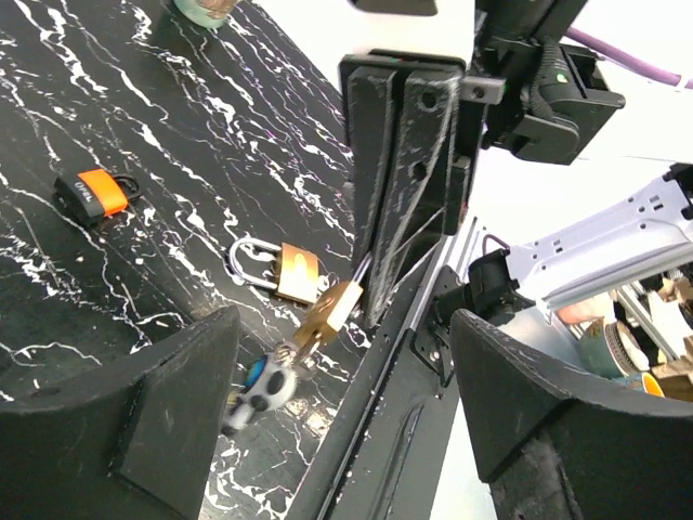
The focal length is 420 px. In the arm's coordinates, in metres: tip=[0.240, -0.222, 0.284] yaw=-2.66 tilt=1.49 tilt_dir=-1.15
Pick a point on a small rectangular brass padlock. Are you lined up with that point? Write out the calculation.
Small rectangular brass padlock: pixel (297, 270)
Going straight down, the gripper lands at: (133, 445)
Error right in the image ≈ 0.120 m
Error up in the image ≈ 0.204 m
Image right, in the arm's axes = (cos(yaw), sin(yaw)) = (cos(-2.66), sin(-2.66)) = (-0.886, -0.463)
Image up, in the arm's axes = (-sin(yaw), cos(yaw)) = (0.463, -0.886)
Move = error right × image right + error up × image up = 0.120 × (-0.886, -0.463) + 0.204 × (0.463, -0.886) = (-0.012, -0.236) m
Target = tip + move = (0.240, -0.222) + (-0.012, -0.236) = (0.228, -0.458) m
Distance to move = √((-0.012)² + (-0.236)²) = 0.236 m
Lined up (within 0.02 m)? 0.236 ≥ 0.02, so no
